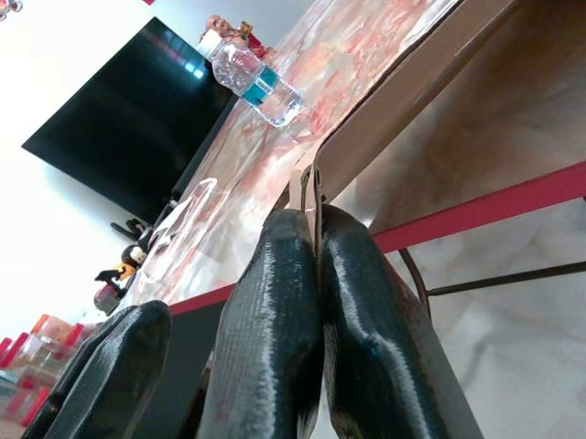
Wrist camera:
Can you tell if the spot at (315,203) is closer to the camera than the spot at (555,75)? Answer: Yes
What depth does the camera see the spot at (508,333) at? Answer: About 89.3 cm
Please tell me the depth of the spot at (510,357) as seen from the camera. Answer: About 86.3 cm
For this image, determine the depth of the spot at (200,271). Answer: About 44.4 cm
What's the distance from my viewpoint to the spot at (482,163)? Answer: About 17.4 cm
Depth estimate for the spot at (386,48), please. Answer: About 36.8 cm
